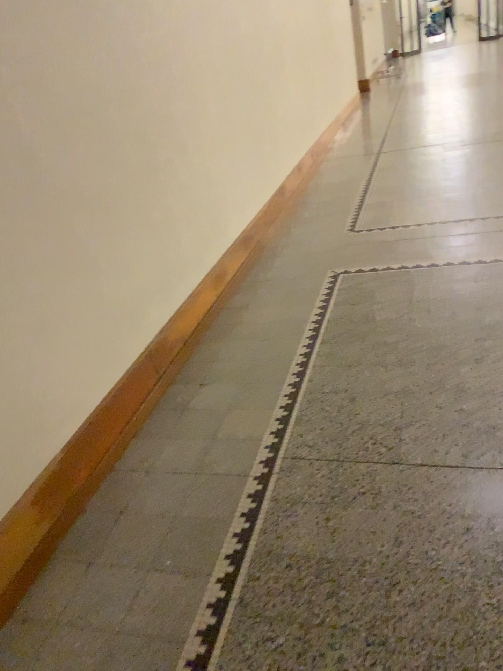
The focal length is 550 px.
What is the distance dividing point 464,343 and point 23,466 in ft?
5.93

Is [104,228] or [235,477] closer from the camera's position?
[235,477]

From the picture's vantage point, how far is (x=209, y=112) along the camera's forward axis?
3262mm

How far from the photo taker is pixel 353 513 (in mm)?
1688

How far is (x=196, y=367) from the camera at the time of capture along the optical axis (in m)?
2.67

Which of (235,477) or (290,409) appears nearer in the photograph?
(235,477)

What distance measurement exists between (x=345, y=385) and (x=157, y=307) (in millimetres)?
948

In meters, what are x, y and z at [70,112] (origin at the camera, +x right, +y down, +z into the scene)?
(-0.65, -0.79, 2.02)

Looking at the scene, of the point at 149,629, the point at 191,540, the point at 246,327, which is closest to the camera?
the point at 149,629

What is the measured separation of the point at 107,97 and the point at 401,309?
5.49ft

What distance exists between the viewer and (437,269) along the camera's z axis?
10.3ft

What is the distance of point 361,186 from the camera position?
484 centimetres

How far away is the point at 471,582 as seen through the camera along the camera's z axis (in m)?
1.41

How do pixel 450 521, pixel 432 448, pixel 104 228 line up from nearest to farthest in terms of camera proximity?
pixel 450 521 → pixel 432 448 → pixel 104 228

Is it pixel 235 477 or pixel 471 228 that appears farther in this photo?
pixel 471 228

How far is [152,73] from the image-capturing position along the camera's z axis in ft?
8.51

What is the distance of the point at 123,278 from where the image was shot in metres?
2.33

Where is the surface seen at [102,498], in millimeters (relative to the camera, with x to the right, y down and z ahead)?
(-525, 601, 1964)

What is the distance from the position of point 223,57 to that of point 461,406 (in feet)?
8.69

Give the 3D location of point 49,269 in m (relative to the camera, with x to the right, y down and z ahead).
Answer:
(-0.68, -0.20, 1.88)

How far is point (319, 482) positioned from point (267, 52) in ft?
12.4

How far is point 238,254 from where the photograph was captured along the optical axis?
12.0 feet

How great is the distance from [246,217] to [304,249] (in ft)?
1.50
